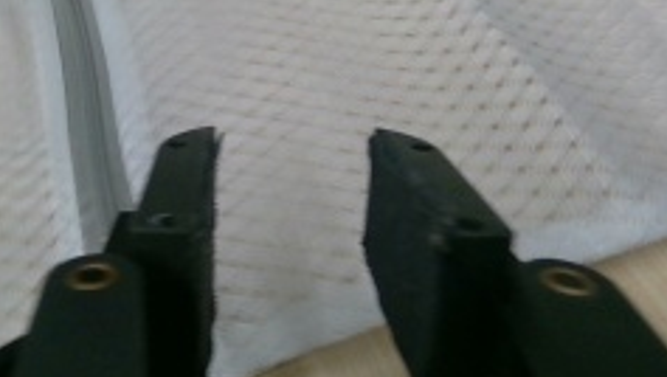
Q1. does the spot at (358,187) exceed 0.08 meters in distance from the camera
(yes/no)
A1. Yes.

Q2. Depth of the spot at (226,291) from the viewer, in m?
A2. 0.153 meters.

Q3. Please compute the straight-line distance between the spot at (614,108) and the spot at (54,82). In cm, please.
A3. 16.3 centimeters.

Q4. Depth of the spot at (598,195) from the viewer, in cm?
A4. 16.6 centimeters.

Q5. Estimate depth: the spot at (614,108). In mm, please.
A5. 177 millimeters.

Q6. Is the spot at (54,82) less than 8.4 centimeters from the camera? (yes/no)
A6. No.

